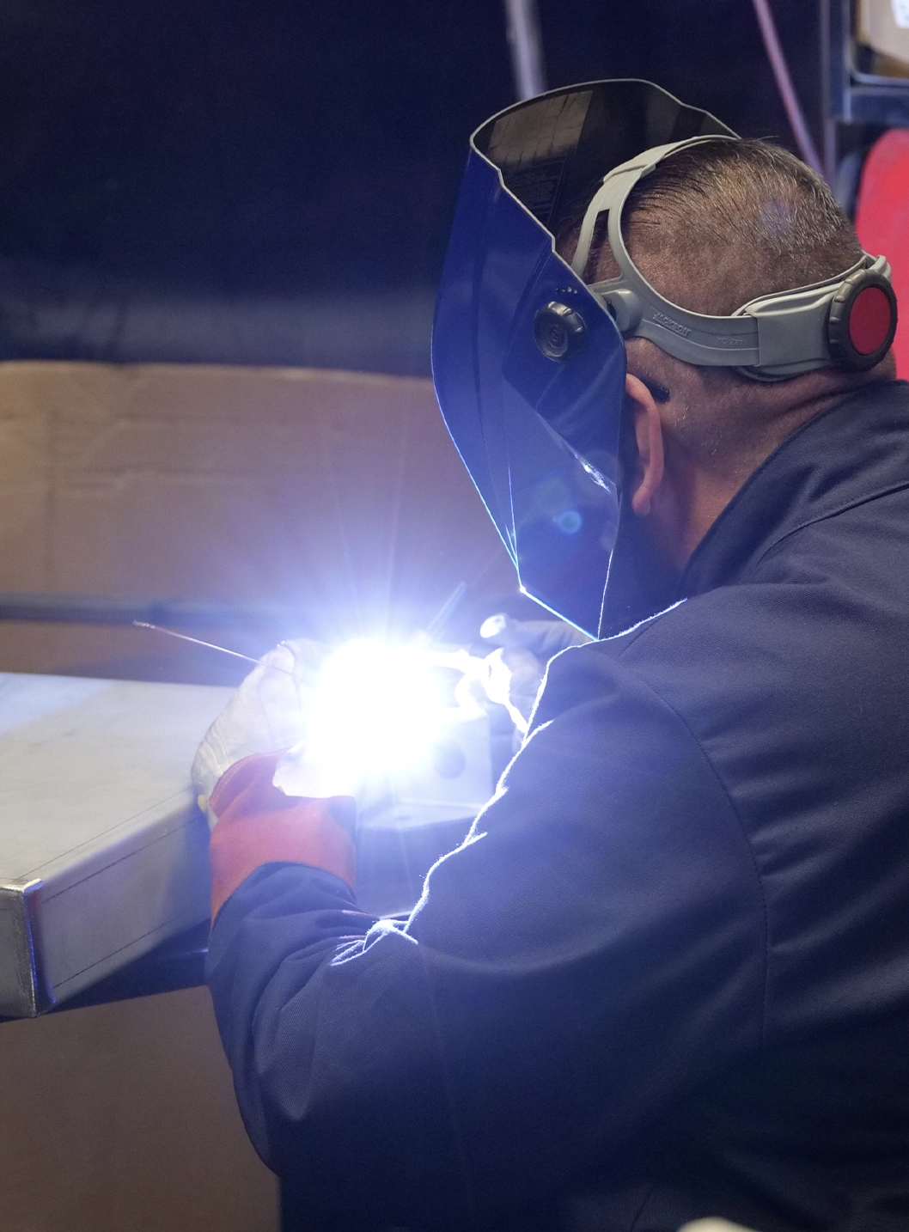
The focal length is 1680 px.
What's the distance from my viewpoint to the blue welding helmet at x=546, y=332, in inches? 41.0 in.
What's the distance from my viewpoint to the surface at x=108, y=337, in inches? 60.6 in.
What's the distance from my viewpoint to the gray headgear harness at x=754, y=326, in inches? 38.9 in.
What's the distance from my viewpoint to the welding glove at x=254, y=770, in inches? 44.9 in.
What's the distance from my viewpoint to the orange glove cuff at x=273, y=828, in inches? 43.2 in.
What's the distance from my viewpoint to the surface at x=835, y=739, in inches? 35.1 in.
